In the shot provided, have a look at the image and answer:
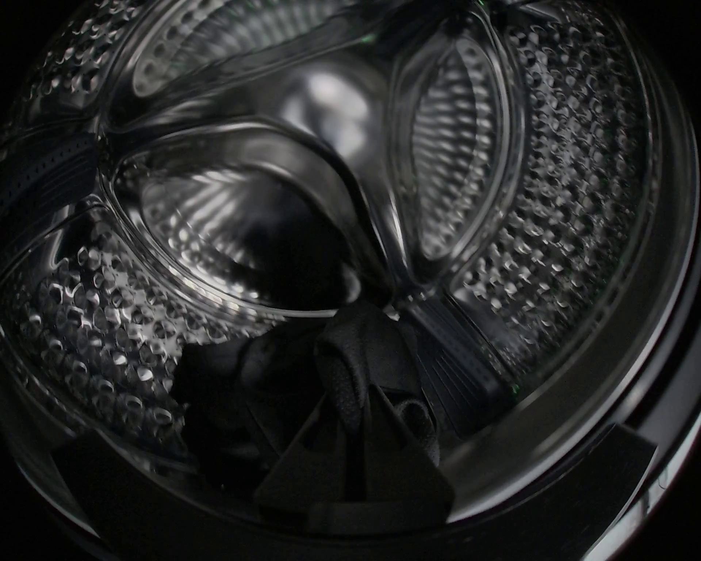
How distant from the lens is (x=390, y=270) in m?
0.228

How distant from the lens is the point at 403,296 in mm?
251

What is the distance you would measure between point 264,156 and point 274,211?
51 millimetres

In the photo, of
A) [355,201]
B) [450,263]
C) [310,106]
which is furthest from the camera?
[450,263]

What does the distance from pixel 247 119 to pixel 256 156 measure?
0.032m

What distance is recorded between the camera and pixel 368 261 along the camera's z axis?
215 mm

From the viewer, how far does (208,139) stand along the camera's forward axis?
0.111 metres

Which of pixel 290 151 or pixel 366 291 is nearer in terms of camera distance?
pixel 290 151

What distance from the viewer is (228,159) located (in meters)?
0.127

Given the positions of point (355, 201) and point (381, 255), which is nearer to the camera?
point (355, 201)

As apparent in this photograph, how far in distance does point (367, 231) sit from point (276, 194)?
9.6 cm

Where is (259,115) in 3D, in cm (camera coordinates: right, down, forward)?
(-7.1, -12.9, 10.9)

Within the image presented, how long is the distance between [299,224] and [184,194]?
11.7cm

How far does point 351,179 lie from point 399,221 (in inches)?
2.66

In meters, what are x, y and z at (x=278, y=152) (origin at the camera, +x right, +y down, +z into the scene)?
(-0.060, -0.108, 0.135)

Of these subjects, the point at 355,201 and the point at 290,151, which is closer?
the point at 290,151

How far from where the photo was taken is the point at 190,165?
0.120 m

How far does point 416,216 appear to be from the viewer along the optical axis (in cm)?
19.9

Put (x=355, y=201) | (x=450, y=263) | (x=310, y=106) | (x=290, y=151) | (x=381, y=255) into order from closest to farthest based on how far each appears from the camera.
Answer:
(x=310, y=106)
(x=290, y=151)
(x=355, y=201)
(x=381, y=255)
(x=450, y=263)

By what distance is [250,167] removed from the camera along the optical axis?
13.7cm

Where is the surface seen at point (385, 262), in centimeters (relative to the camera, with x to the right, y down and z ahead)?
(4.1, -2.1, 21.9)

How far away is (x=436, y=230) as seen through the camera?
0.226 m
